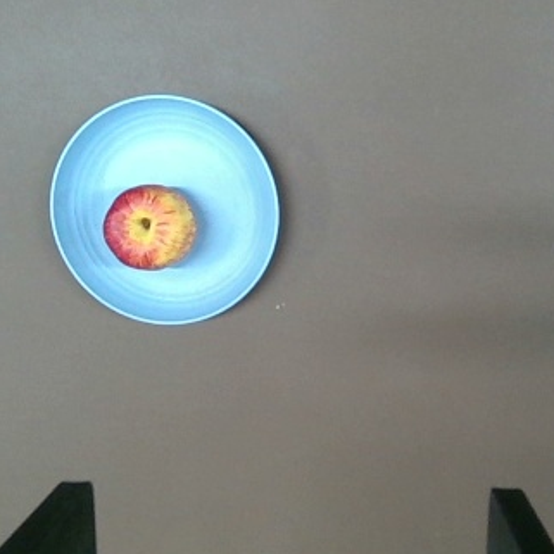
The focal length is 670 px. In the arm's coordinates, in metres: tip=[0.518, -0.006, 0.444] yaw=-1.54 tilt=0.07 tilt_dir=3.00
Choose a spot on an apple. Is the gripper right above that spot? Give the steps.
Apple: at (151, 221)
Where the gripper would land: (330, 262)
Offset right in the image: about -0.141 m
Offset up in the image: about 0.045 m
Image right, in the arm's axes = (cos(yaw), sin(yaw)) = (cos(-1.54), sin(-1.54)) = (0.031, -1.000)
Image up, in the arm's axes = (-sin(yaw), cos(yaw)) = (1.000, 0.031)
Move = offset right * image right + offset up * image up = -0.141 * (0.031, -1.000) + 0.045 * (1.000, 0.031) = (0.041, 0.142) m
Goal = tip + move = (0.518, -0.006) + (0.041, 0.142) = (0.559, 0.136) m
Length of the move = sqrt(0.041^2 + 0.142^2) = 0.148 m
Lined up (within 0.02 m)? 0.148 >= 0.02, so no
